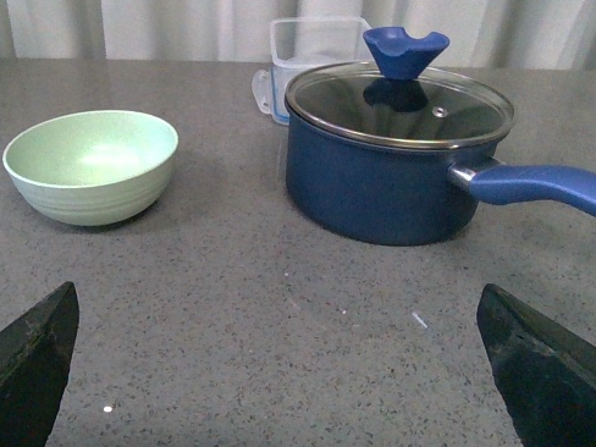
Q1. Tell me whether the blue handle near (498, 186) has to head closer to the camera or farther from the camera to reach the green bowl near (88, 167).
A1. Farther

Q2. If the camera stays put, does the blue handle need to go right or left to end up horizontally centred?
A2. Left

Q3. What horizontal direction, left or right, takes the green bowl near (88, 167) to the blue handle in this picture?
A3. Right

